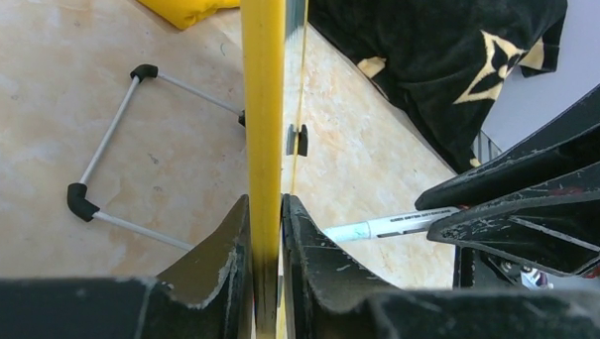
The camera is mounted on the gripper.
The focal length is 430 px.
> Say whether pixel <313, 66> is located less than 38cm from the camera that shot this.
no
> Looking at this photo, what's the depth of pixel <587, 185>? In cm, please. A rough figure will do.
about 19cm
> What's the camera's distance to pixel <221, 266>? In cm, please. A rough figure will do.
about 9cm
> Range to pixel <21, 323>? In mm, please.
about 31mm
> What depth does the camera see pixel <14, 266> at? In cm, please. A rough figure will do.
about 22cm
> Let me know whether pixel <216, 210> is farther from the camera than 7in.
yes
